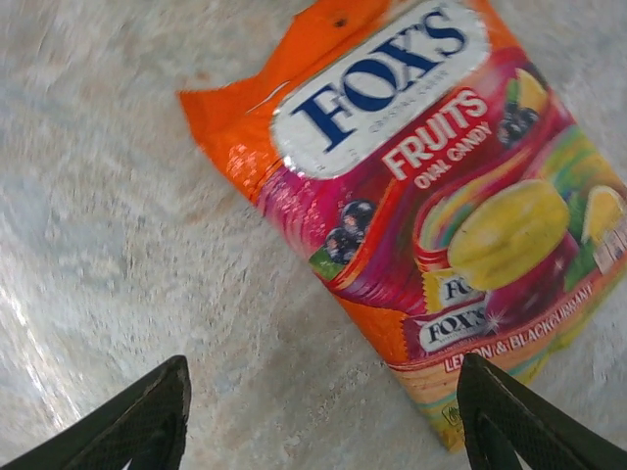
the surface at (586, 184) camera range - 15.1 cm.
depth to the surface at (224, 174) - 13.3 cm.
distance between the surface at (552, 80) and the surface at (224, 174) - 15.8 cm.
the surface at (552, 80) distance from lens - 17.8 cm.
the surface at (498, 84) distance from the surface at (313, 147) - 7.8 cm.
Euclidean distance the surface at (447, 27) to the surface at (478, 326) - 11.3 cm.
the surface at (447, 27) depth (from camera) - 14.5 cm.
